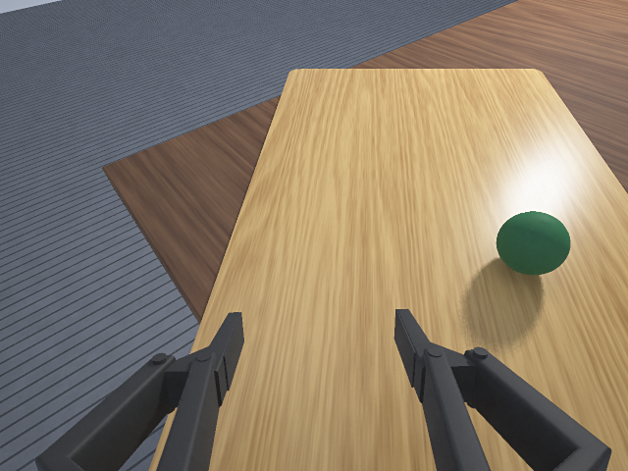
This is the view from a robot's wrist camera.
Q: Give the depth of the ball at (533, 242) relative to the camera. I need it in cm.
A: Approximately 20.0 centimeters
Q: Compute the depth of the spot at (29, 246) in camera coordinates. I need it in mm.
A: Approximately 1267 millimeters
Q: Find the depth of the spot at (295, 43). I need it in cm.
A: Approximately 240.1 centimeters
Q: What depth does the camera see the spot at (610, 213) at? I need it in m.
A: Approximately 0.255 meters
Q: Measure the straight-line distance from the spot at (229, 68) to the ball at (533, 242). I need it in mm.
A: Approximately 2315 millimeters
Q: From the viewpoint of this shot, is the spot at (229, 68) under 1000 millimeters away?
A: No
